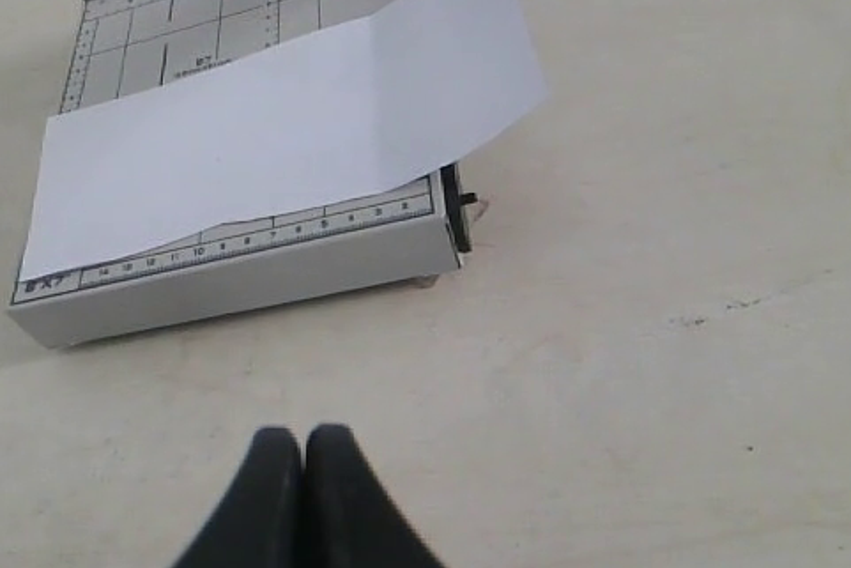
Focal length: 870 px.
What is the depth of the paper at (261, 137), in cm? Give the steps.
Actual size ≈ 21.4 cm
Opposite edges: (30, 228), (528, 34)
Size in pixels = √((528 - 30)² + (228 - 34)²) = 534 px
Depth = focal length · actual size / size in pixels = 870 · 21.4 / 534 = 34.9 cm
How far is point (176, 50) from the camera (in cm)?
41.7
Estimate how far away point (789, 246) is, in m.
0.295
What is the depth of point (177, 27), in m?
0.429
